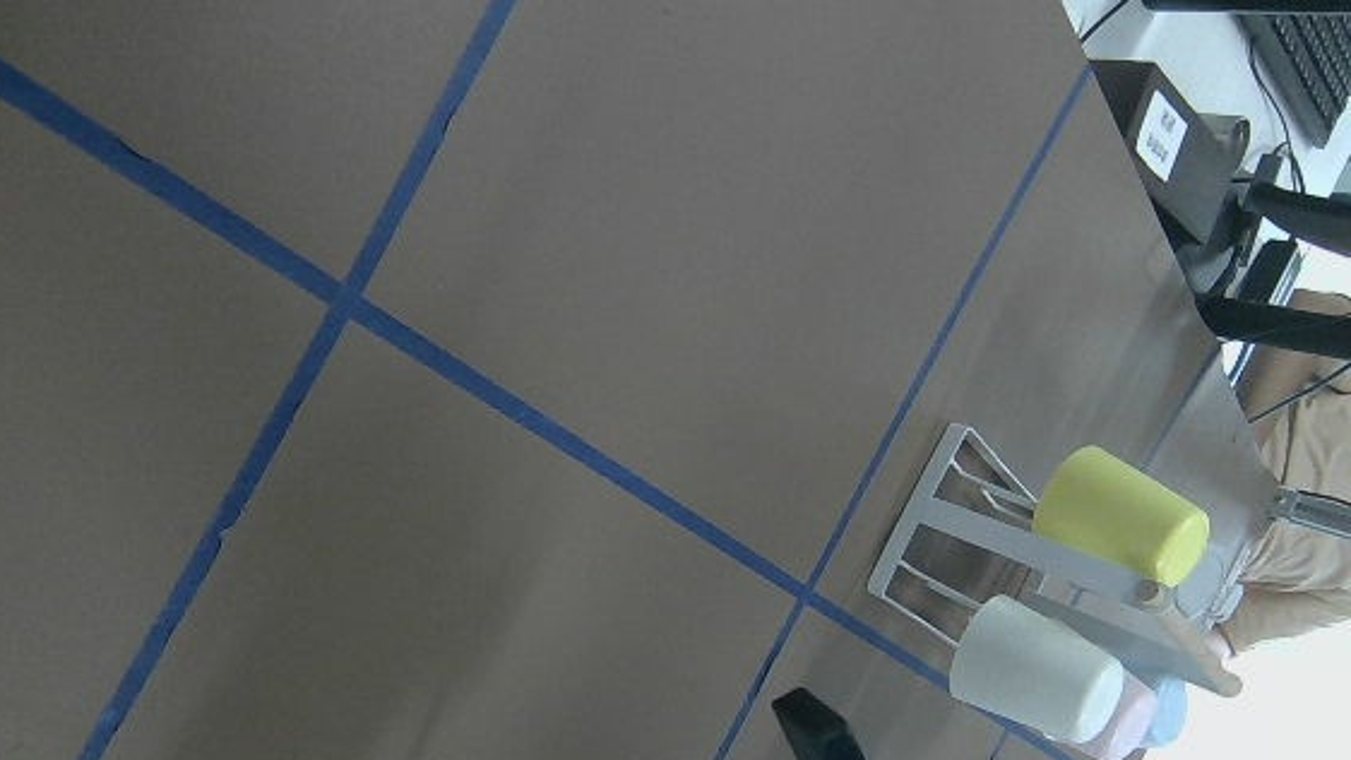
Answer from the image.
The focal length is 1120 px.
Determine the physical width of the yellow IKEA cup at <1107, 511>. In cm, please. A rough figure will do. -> 6 centimeters or so.
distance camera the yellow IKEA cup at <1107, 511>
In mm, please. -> It's roughly 691 millimeters from the lens.
